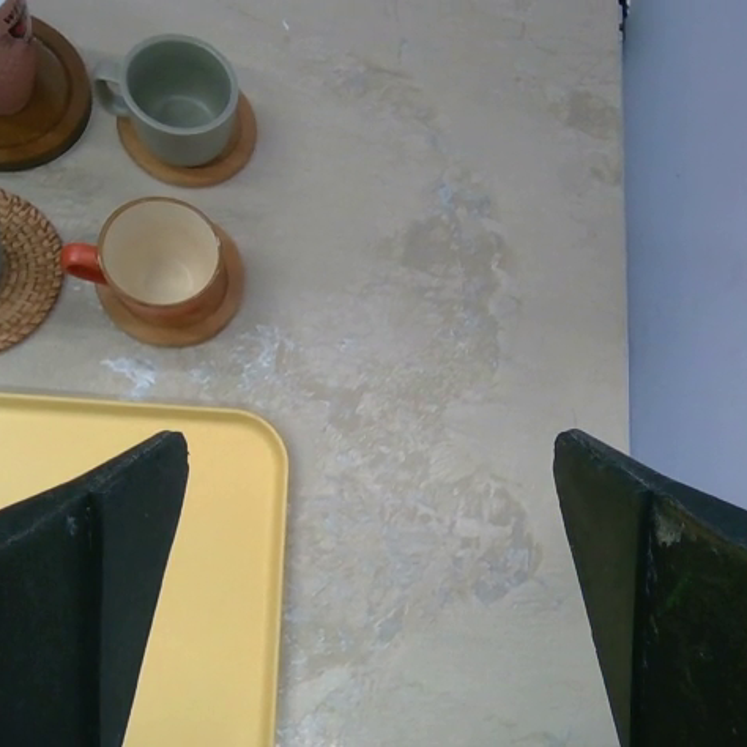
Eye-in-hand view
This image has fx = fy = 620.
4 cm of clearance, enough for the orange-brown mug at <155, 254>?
No.
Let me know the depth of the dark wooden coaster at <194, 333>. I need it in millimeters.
383 mm.
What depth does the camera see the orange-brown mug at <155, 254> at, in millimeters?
337 mm.
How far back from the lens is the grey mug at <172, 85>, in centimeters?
39.5 cm.
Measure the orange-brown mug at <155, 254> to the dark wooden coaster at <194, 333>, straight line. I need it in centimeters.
6.2 cm.
